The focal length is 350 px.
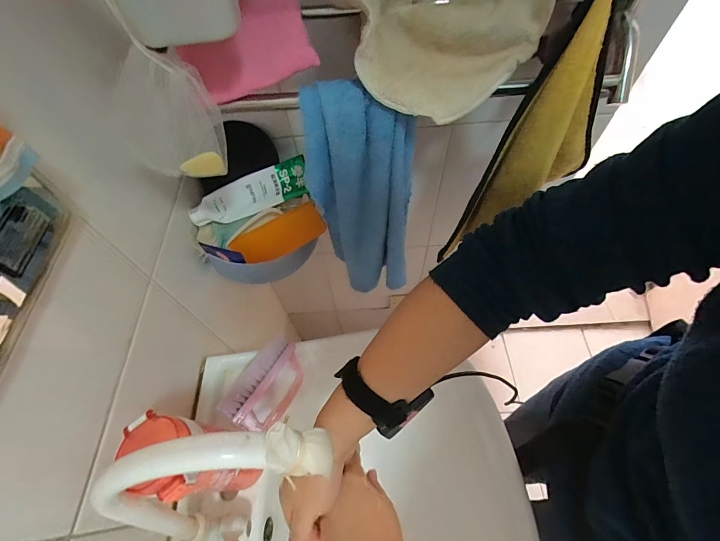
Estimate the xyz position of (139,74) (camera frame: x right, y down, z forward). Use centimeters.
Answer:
(-17.5, -15.5, 27.6)

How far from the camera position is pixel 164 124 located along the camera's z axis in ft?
1.025

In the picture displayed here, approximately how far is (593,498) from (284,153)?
58.3cm

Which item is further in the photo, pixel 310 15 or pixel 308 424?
pixel 308 424

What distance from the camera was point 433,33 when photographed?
33.2 cm

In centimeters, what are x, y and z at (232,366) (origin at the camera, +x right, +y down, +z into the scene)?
(-19.8, 14.9, 54.2)

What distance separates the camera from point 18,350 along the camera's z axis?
0.252m

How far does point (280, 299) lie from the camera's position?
1041 mm

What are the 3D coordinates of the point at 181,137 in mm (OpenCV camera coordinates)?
(-168, -124, 327)

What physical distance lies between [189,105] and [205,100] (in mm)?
15

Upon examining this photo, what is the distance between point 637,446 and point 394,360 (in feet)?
0.681

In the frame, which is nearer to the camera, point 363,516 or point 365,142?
point 363,516

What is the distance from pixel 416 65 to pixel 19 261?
372 mm

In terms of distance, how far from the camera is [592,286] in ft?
0.812

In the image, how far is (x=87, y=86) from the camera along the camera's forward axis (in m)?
0.278

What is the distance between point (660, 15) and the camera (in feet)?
1.309

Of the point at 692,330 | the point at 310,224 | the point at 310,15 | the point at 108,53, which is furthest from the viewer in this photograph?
the point at 310,224

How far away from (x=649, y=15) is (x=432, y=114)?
281mm

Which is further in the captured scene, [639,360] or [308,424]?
[308,424]

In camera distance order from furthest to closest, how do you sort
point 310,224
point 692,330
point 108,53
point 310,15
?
1. point 310,224
2. point 310,15
3. point 108,53
4. point 692,330

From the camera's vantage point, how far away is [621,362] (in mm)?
387

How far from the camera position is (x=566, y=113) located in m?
0.353

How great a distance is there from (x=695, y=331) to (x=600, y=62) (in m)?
0.258
